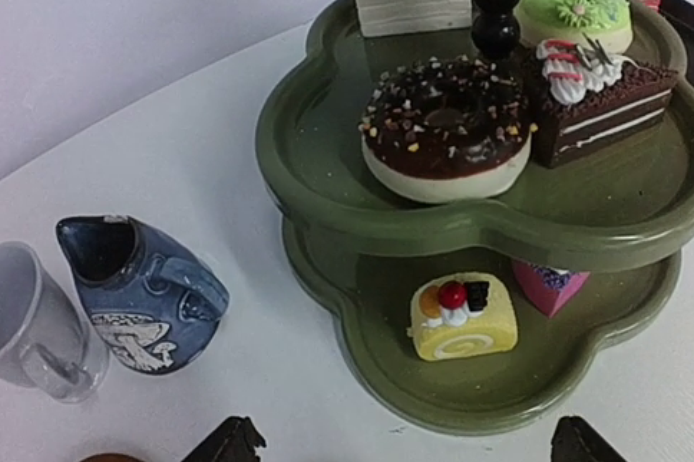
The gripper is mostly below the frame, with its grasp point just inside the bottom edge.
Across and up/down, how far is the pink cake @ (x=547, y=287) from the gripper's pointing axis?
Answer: right: 8.4 cm, down: 8.4 cm
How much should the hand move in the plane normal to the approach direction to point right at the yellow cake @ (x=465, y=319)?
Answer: right: 3.0 cm, down: 7.7 cm
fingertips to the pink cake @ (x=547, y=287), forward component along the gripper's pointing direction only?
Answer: 17.0 cm
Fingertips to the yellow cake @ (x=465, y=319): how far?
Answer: 15.8 cm
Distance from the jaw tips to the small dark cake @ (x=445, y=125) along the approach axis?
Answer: 11.3 cm
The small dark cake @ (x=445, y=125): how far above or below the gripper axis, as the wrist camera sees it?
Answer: up: 3.3 cm
